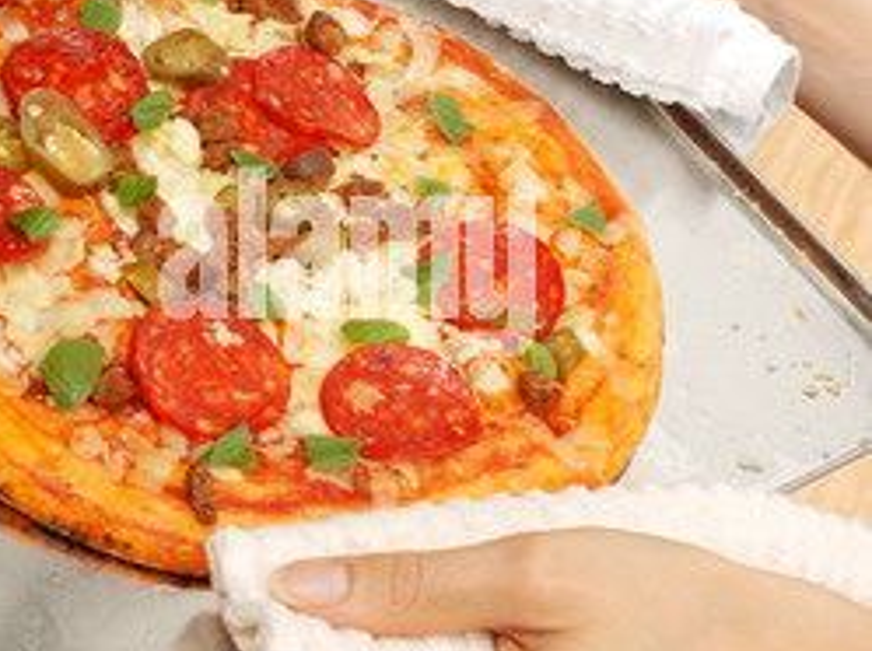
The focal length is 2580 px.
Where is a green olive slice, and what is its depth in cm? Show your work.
Position in the image: (64, 141)
Endpoints: (26, 96), (96, 187)
Span in the image = √((96 - 26)² + (187 - 96)²) = 115 px
Real span ≈ 3.8 cm
Depth = focal length × real span / span in the image = 2580 × 3.8 / 115 = 85.3 cm
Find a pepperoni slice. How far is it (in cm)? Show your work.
Position in the image: (208, 372)
Endpoints: (131, 348), (285, 397)
Span in the image = √((285 - 131)² + (397 - 348)²) = 162 px
Real span ≈ 5.1 cm
Depth = focal length × real span / span in the image = 2580 × 5.1 / 162 = 81.2 cm
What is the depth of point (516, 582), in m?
0.710
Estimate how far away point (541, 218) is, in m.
0.919
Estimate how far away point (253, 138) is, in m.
0.911
